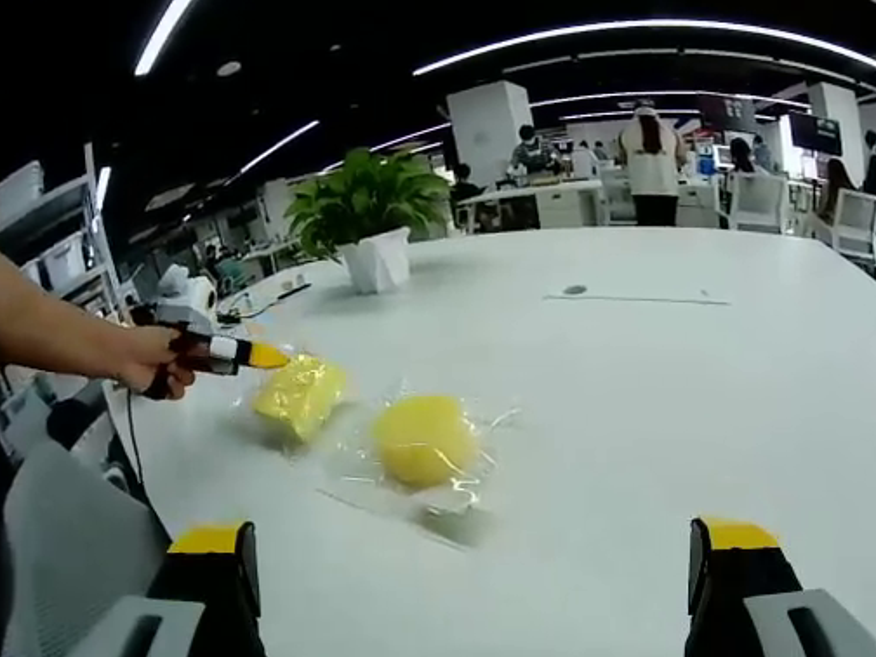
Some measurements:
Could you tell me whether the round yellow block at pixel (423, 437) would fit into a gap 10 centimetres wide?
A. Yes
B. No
A
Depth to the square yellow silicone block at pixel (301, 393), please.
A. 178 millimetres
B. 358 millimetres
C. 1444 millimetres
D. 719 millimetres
B
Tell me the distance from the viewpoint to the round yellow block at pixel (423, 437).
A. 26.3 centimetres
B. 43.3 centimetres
A
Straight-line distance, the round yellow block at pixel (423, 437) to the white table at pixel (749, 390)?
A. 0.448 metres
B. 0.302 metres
B
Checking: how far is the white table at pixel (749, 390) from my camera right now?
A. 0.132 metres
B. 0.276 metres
B
